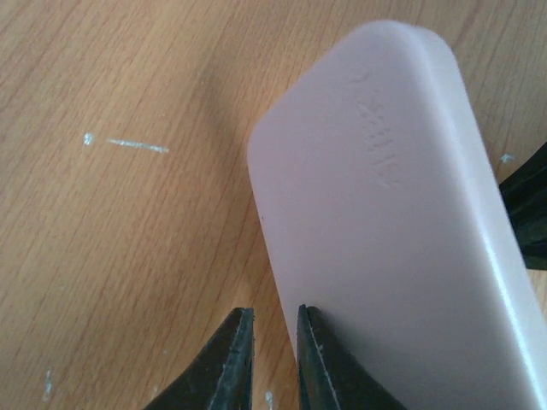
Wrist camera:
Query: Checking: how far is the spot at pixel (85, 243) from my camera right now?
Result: I'd say 12.4 centimetres.
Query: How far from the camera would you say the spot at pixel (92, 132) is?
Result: Its depth is about 13.1 centimetres.
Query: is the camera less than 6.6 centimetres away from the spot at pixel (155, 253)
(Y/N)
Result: N
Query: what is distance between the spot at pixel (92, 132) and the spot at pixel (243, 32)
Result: Best guess: 7.8 centimetres.
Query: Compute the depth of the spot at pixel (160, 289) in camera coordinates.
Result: It's 12.4 centimetres away.
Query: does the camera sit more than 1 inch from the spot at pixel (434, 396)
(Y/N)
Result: Y
